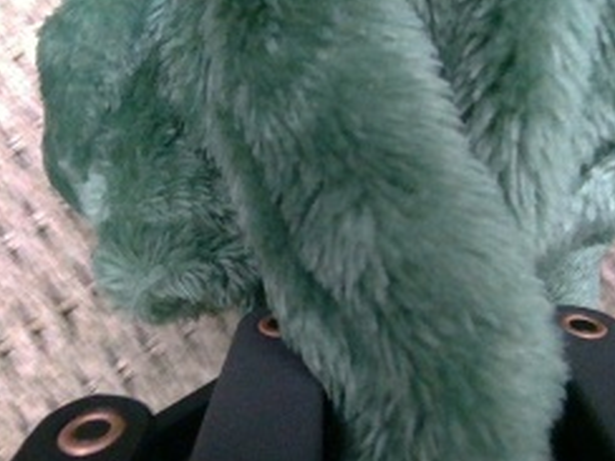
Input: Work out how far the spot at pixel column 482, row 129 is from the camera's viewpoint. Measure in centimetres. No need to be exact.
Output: Approximately 7 cm.
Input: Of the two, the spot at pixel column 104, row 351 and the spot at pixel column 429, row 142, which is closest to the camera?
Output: The spot at pixel column 429, row 142.
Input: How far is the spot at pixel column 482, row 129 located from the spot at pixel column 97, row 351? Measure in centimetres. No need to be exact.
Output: Approximately 13 cm.
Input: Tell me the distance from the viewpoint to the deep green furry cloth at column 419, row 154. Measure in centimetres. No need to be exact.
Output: Approximately 6 cm.
